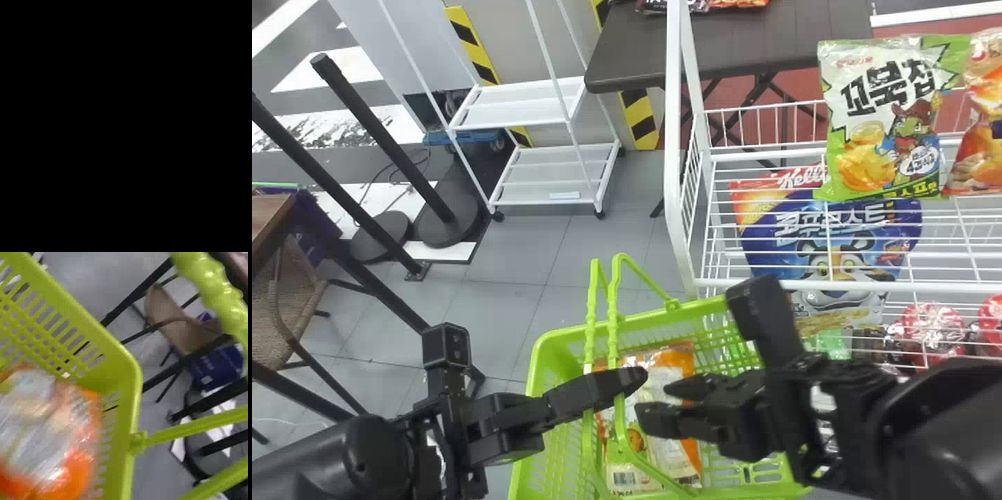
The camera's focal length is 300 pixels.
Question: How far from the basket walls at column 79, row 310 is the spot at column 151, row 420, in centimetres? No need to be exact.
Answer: approx 158 centimeters

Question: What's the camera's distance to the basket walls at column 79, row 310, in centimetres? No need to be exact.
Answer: I'd say 31 centimeters.

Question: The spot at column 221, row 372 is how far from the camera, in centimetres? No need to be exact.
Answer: Somewhere near 233 centimeters.

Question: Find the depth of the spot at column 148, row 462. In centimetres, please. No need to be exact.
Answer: That's 166 centimeters.

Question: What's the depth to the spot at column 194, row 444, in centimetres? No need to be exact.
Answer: It's 192 centimeters away.

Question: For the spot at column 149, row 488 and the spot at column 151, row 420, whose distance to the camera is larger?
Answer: My answer is the spot at column 151, row 420.

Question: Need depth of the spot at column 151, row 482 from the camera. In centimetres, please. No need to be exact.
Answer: About 160 centimeters from the camera.

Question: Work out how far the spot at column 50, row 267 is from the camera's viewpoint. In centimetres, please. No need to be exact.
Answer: About 182 centimeters.

